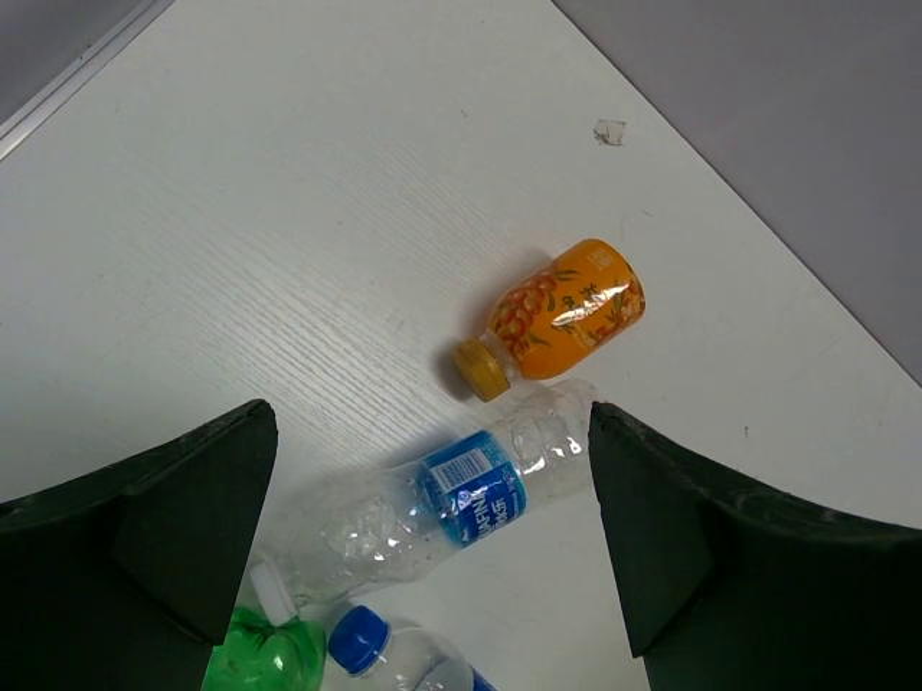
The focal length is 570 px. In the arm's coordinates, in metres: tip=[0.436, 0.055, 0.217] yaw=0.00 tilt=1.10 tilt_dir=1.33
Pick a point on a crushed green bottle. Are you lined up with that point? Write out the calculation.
Crushed green bottle: pixel (261, 655)
Going straight down, the gripper lands at: (302, 428)
Offset right in the image: about -0.021 m
Offset up in the image: about -0.110 m
Image right, in the arm's axes = (cos(yaw), sin(yaw)) = (cos(0.00), sin(0.00)) = (1.000, 0.000)
Image up, in the arm's axes = (-sin(yaw), cos(yaw)) = (0.000, 1.000)
Move = offset right * image right + offset up * image up = -0.021 * (1.000, 0.000) + (-0.110) * (0.000, 1.000) = (-0.021, -0.110) m
Goal = tip + move = (0.436, 0.055) + (-0.021, -0.110) = (0.415, -0.055) m
Distance to move = sqrt((-0.021)^2 + (-0.110)^2) = 0.112 m
Lined up (within 0.02 m)? 0.112 >= 0.02, so no
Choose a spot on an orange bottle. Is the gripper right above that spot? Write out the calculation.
Orange bottle: pixel (584, 298)
Going straight down, the gripper lands at: (302, 428)
Offset right in the image: about 0.147 m
Offset up in the image: about 0.075 m
Image right, in the arm's axes = (cos(yaw), sin(yaw)) = (cos(0.00), sin(0.00)) = (1.000, 0.000)
Image up, in the arm's axes = (-sin(yaw), cos(yaw)) = (0.000, 1.000)
Move = offset right * image right + offset up * image up = 0.147 * (1.000, 0.000) + 0.075 * (0.000, 1.000) = (0.147, 0.075) m
Goal = tip + move = (0.436, 0.055) + (0.147, 0.075) = (0.583, 0.130) m
Distance to move = sqrt(0.147^2 + 0.075^2) = 0.165 m
Lined up (within 0.02 m)? 0.165 >= 0.02, so no
